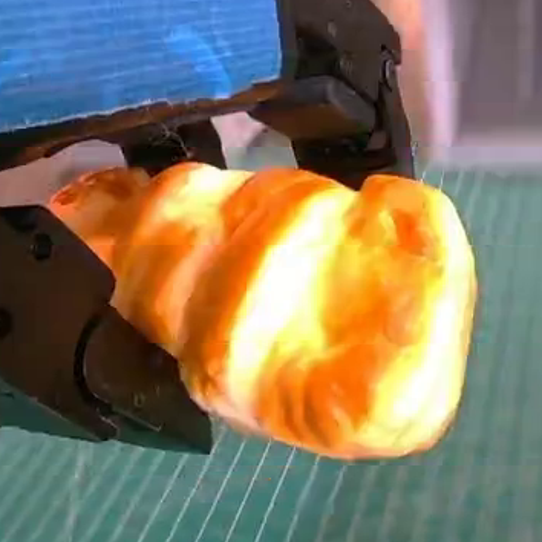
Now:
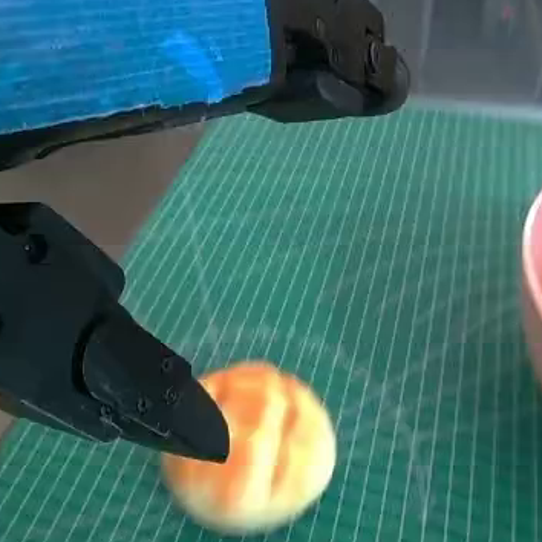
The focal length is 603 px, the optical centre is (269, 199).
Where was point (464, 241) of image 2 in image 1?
out of view
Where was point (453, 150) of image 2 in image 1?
out of view
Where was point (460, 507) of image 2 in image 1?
out of view
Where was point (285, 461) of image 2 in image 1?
out of view
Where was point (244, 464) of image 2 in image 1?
out of view
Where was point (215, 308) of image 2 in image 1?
out of view
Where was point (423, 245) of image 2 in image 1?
[486, 454]
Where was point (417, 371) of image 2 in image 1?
out of view
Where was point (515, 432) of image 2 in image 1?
out of view
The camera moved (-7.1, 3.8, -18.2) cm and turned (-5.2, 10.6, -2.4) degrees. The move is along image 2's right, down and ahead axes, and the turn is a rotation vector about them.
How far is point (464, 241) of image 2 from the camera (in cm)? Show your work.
Same point in image 1: out of view, so can't triangulate
Depth by eye: about 39.7 cm
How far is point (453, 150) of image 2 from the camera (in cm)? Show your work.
Same point in image 1: out of view, so can't triangulate
Depth by eye: about 46.5 cm
